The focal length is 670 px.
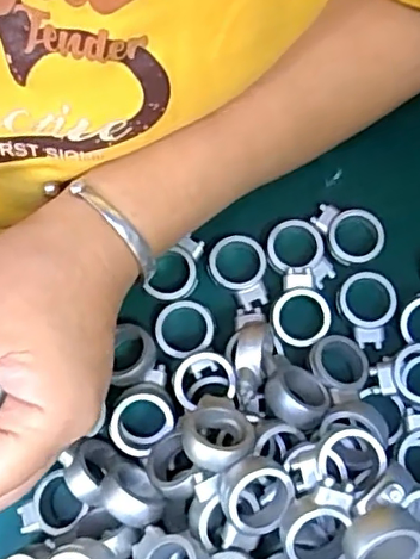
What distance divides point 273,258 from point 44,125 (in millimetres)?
117

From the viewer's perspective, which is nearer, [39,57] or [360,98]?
[39,57]

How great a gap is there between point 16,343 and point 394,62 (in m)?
0.185

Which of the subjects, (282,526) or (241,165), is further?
(241,165)

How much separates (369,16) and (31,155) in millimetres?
142

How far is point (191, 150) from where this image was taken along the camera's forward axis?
252 millimetres

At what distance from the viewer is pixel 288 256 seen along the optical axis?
0.986 feet

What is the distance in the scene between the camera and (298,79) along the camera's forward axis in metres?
0.257

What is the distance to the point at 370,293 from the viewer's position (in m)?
0.298

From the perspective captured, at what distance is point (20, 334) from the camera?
8.62 inches

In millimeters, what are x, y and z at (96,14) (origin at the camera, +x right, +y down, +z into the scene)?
(-32, -76, 192)

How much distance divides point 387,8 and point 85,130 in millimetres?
130

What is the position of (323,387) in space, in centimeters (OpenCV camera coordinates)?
(4.7, 4.5, 27.5)

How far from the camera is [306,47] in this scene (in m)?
0.255

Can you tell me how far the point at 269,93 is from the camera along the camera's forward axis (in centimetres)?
25.6

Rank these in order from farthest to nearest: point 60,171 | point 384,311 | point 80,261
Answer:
1. point 384,311
2. point 60,171
3. point 80,261

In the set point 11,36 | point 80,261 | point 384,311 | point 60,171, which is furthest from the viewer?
point 384,311

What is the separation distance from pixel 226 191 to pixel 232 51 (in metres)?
0.063

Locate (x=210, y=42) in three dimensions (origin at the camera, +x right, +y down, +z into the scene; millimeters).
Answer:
(0, -74, 208)

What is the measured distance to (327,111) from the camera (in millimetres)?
271

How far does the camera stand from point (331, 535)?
0.836 feet

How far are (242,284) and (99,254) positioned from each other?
0.083 m

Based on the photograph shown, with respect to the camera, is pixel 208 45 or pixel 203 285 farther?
pixel 203 285
